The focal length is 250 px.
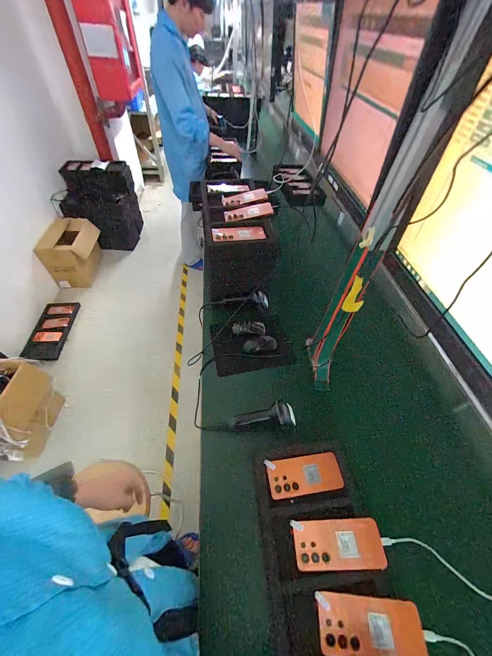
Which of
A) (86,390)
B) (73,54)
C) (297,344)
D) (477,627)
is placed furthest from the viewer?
(73,54)

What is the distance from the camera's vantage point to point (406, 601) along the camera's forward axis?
0.452m

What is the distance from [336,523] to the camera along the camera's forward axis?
526mm

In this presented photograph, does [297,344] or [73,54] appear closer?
[297,344]

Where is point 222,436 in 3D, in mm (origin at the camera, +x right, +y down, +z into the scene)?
(-59, 275, 641)

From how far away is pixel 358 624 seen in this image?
17.60 inches

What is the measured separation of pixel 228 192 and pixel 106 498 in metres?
1.066

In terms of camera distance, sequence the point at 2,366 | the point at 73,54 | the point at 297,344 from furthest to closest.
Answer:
the point at 73,54 > the point at 2,366 > the point at 297,344

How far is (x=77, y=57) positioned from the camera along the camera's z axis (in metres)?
1.647

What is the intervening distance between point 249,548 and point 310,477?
0.188 meters

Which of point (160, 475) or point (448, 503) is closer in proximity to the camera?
point (448, 503)

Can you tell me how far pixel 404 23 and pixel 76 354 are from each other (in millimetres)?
1861

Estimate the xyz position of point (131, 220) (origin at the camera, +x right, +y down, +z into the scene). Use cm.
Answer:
(-94.9, -89.4, 210.0)

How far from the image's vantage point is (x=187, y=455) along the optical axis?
50.49 inches

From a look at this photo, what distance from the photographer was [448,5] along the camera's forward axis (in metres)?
0.297

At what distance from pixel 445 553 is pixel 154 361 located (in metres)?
1.479

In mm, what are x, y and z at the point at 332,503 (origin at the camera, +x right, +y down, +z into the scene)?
(189, 385, 555)

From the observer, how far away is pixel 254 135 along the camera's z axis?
1941 millimetres

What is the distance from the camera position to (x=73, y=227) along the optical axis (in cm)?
180.7

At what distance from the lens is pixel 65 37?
1.652m

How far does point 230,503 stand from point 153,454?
2.849ft

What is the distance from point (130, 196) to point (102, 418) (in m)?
1.679

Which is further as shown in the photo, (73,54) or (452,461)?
(73,54)
